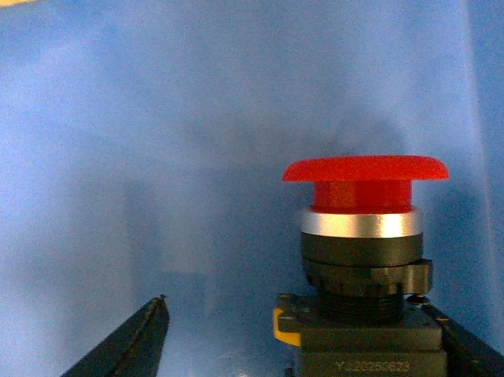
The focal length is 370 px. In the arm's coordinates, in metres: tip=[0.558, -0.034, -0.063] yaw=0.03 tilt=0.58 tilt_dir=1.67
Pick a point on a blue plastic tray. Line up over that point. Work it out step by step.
Blue plastic tray: pixel (145, 137)
Going straight down, the gripper lands at: (284, 300)
Gap right in the picture ≈ -0.045 m
Gap up in the picture ≈ 0.049 m
Picture right, in the arm's axes = (cos(yaw), sin(yaw)) = (cos(0.03), sin(0.03)) = (1.000, 0.030)
Picture up, in the arm's axes = (-sin(yaw), cos(yaw)) = (-0.030, 1.000)
Move = gap right · picture right + gap up · picture up = -0.045 · (1.000, 0.030) + 0.049 · (-0.030, 1.000) = (-0.046, 0.048) m
New position = tip + move = (0.558, -0.034) + (-0.046, 0.048) = (0.512, 0.014) m
Distance to move = √((-0.046)² + 0.048²) = 0.066 m
Lined up before the move (within 0.02 m)? 0.066 ≥ 0.02, so no
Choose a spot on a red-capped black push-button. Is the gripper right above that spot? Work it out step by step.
Red-capped black push-button: pixel (363, 274)
Going straight down, the gripper lands at: (284, 300)
Gap right in the picture ≈ 0.015 m
Gap up in the picture ≈ 0.010 m
Picture right, in the arm's axes = (cos(yaw), sin(yaw)) = (cos(0.03), sin(0.03)) = (1.000, 0.030)
Picture up, in the arm's axes = (-sin(yaw), cos(yaw)) = (-0.030, 1.000)
Move = gap right · picture right + gap up · picture up = 0.015 · (1.000, 0.030) + 0.010 · (-0.030, 1.000) = (0.015, 0.010) m
New position = tip + move = (0.558, -0.034) + (0.015, 0.010) = (0.573, -0.024) m
Distance to move = √(0.015² + 0.010²) = 0.018 m
Lined up (within 0.02 m)? 0.018 < 0.02, so yes
